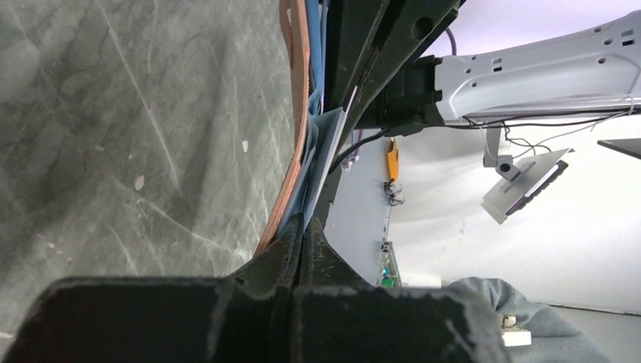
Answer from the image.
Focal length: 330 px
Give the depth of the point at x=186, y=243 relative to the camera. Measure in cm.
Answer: 21.5 cm.
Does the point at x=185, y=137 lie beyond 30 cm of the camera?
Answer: No.
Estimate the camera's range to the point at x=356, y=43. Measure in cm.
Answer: 14.3 cm.
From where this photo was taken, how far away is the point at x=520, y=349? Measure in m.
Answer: 0.883 m.
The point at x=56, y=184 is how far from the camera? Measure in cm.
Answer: 14.3 cm.
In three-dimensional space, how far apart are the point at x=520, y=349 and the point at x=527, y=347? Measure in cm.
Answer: 2.0 cm.
